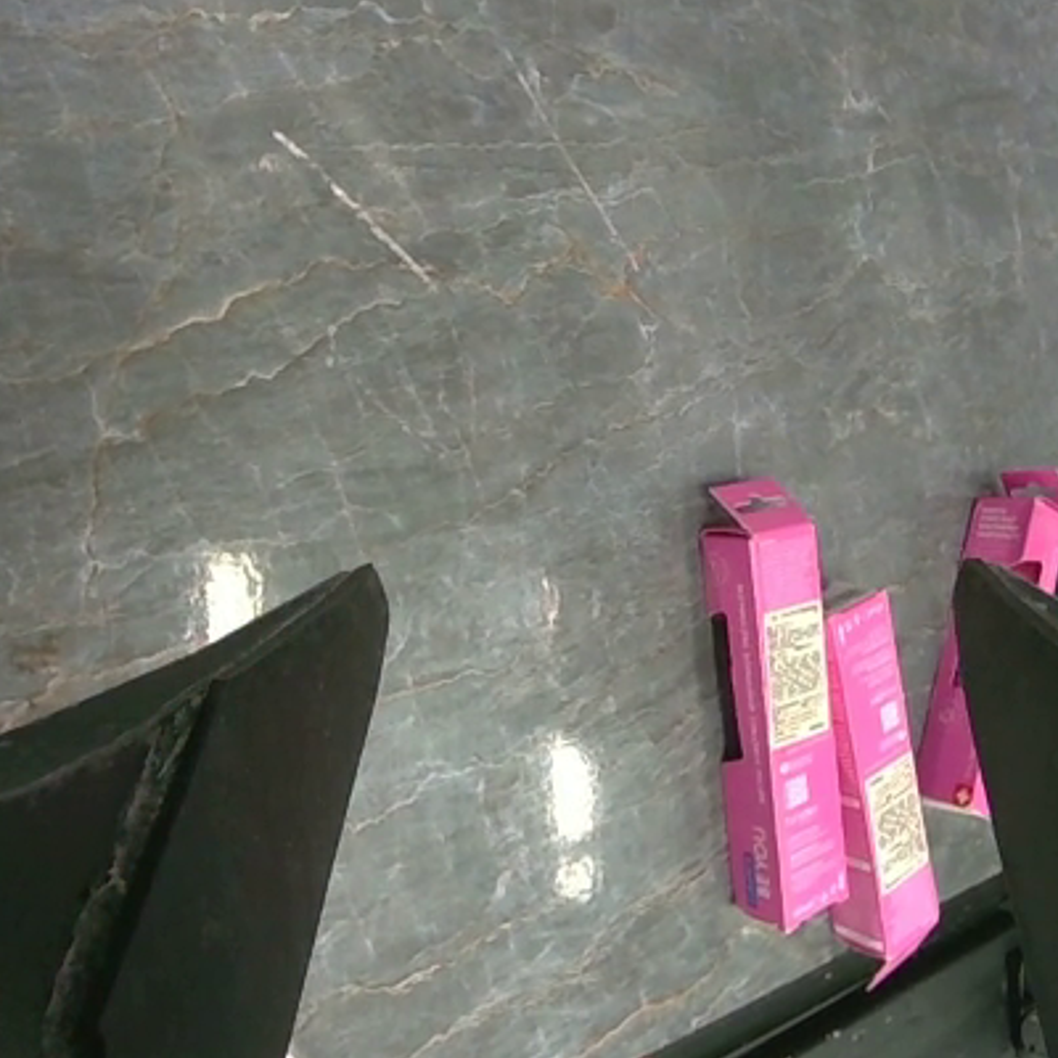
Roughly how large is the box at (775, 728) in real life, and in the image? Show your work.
Physical span ≈ 17.7 cm
Opposite edges: (753, 481), (793, 926)
Span in pixels = √((793 − 753)² + (926 − 481)²) = 447 px
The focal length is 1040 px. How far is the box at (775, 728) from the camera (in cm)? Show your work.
Distance from the camera = focal length × physical span ÷ span in pixels = 1040 × 17.7 ÷ 447 = 41.2 cm
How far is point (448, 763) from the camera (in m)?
0.344
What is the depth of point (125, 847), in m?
0.080
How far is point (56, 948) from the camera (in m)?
0.071
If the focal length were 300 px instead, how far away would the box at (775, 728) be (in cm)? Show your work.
Distance from the camera = focal length × physical span ÷ span in pixels = 300 × 17.7 ÷ 447 = 11.9 cm
